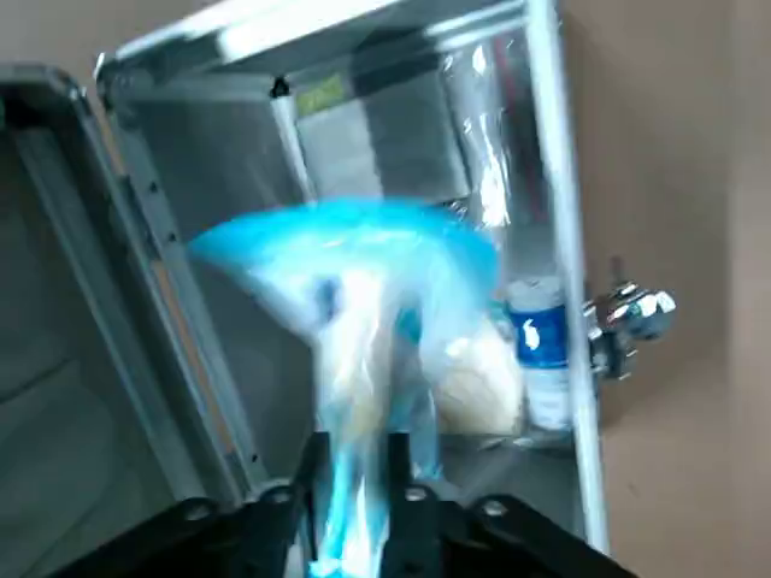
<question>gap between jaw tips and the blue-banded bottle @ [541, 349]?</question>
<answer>0.118 m, roughly.</answer>
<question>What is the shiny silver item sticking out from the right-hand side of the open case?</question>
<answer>It looks like a metal latch or a similar metal fitting.</answer>
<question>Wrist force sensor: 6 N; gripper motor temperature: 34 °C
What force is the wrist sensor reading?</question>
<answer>6 N</answer>
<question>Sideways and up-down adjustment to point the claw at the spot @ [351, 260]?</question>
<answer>The move is 0.003 m left and 0.064 m up.</answer>
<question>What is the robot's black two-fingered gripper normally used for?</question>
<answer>It is used for grasping and holding objects.</answer>
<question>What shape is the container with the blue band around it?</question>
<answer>It is roughly cylindrical.</answer>
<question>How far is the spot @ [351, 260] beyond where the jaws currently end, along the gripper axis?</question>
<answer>0.007 m or so.</answer>
